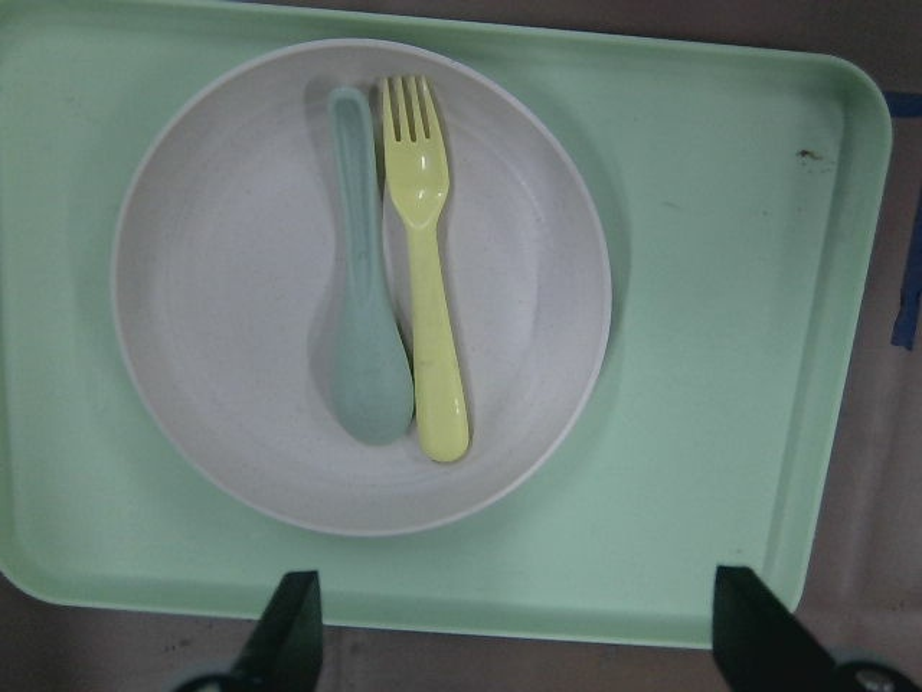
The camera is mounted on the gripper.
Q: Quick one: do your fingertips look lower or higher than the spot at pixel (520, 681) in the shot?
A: In the shot, the fingertips appear higher than the spot at pixel (520, 681).
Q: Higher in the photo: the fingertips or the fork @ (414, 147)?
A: In the photo, the fork @ (414, 147) appears higher than the fingertips.
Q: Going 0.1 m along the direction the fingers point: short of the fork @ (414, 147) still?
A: yep
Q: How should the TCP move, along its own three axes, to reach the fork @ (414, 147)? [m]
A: You'd move 0.033 m to the left, 0.127 m up and 0.124 m forward.
